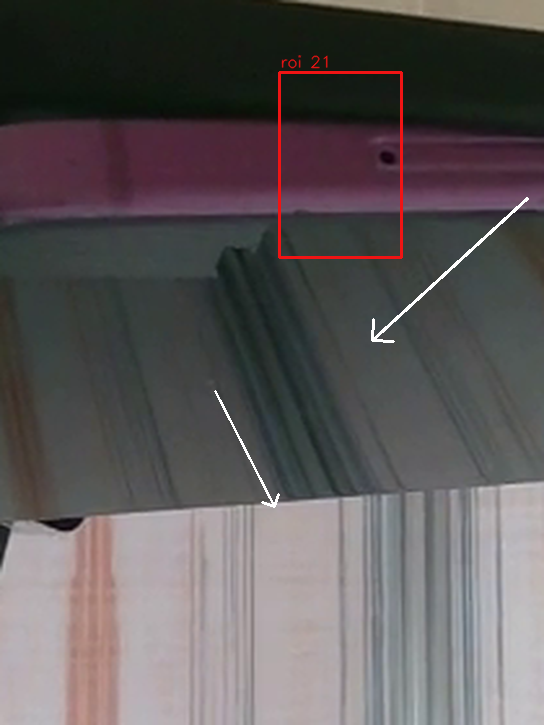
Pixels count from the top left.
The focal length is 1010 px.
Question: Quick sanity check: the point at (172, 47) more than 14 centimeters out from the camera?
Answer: No

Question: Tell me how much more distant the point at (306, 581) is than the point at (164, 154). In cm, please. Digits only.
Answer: 67.2

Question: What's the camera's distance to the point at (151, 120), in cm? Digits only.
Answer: 8.1

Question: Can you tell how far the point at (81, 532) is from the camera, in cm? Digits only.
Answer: 68.7

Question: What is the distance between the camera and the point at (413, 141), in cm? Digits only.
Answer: 8.6

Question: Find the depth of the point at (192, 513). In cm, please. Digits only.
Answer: 72.4

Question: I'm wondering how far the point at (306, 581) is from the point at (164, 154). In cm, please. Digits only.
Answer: 69.6

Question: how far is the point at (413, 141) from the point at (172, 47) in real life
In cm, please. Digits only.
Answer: 2.1

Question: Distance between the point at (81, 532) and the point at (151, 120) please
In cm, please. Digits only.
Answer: 63.4

